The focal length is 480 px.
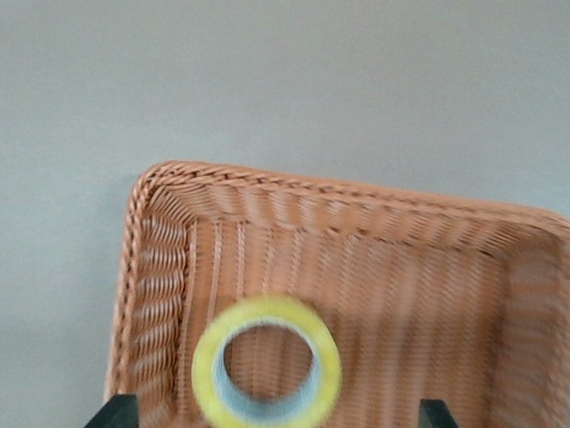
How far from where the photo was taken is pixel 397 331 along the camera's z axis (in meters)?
0.405

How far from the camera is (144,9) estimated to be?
429 mm

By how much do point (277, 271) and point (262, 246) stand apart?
0.97 inches

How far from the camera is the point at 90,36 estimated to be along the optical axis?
42.8 cm

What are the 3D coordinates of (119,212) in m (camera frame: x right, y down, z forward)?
(-0.142, -0.001, 0.418)

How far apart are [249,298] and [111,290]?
120 millimetres

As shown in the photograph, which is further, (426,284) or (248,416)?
(426,284)

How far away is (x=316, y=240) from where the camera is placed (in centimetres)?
41.0

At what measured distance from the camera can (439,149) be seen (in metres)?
0.416

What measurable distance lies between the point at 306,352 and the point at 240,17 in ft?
0.975

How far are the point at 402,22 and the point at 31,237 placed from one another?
1.223ft

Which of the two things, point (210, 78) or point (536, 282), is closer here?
point (536, 282)

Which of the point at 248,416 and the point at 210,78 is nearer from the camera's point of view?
the point at 248,416

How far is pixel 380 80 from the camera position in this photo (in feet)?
1.380

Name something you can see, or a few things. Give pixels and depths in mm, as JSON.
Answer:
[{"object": "basket", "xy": [440, 315], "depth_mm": 404}]

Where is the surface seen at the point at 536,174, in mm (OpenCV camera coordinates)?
(223, -35, 413)

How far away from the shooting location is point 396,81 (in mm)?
420

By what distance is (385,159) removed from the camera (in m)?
0.416
